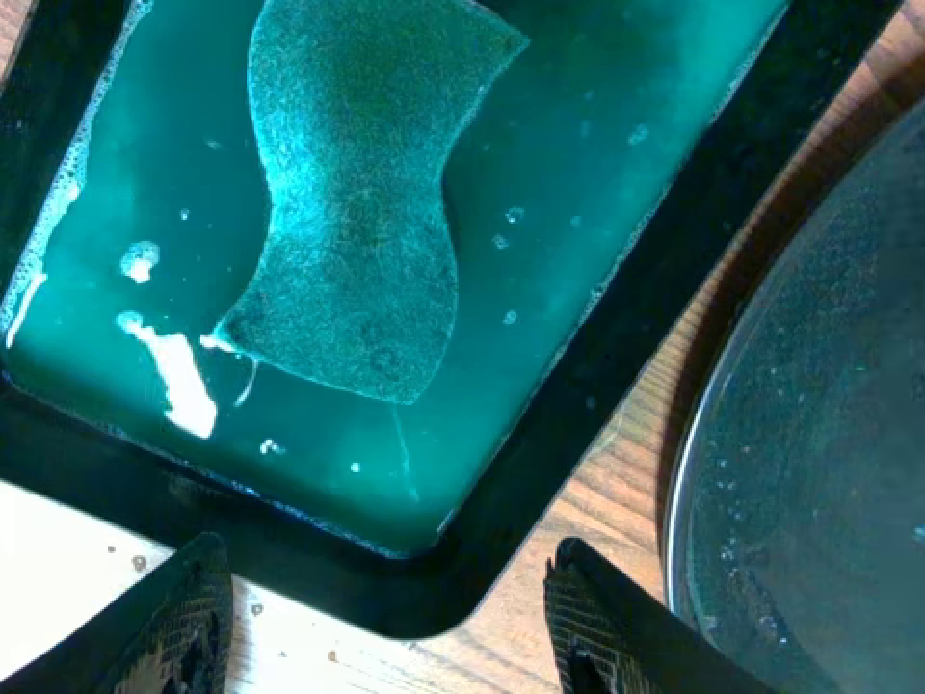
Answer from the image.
Distance from the jaw tips to the rectangular black-rimmed tray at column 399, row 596 along the approach axis? A rough figure will do. -> Roughly 4 inches.
What's the camera depth reading for the sponge? A rough figure will do. -> Roughly 7 inches.
Which way and how far, horizontally and vertically, to line the fingers up with the rectangular black-rimmed tray? A rough figure will do. -> 0 inches to the right, 4 inches down.
